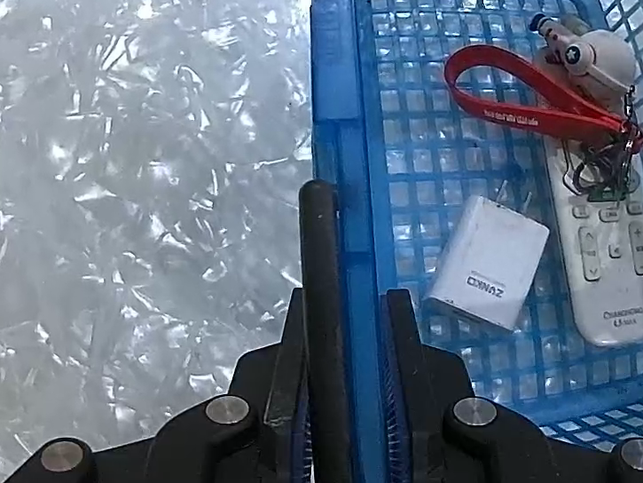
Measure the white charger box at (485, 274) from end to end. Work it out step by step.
True span ≈ 4.7 cm
Opposite edges: (469, 318), (511, 209)
Span in pixels = √((511 - 469)² + (318 - 209)²) = 117 px
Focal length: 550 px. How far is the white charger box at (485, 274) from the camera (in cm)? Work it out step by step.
Distance from the camera = focal length × true span / span in pixels = 550 × 4.7 / 117 = 22.1 cm
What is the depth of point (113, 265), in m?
0.221
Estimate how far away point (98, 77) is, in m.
0.250
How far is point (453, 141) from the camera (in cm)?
24.9
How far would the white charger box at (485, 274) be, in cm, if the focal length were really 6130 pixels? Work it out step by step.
Distance from the camera = focal length × true span / span in pixels = 6130 × 4.7 / 117 = 246.2 cm
